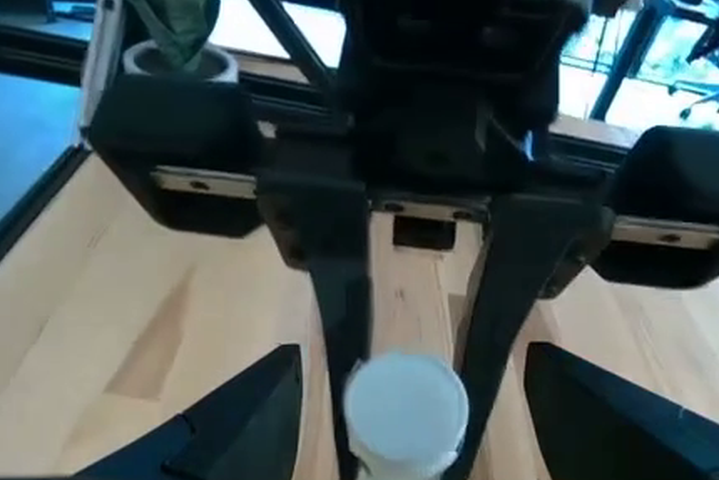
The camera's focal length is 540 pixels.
| the white cap located at 403,398 - width (centimeters) | 2.5 |
| camera depth of the white cap located at 403,398 (centimeters) | 11.0 |
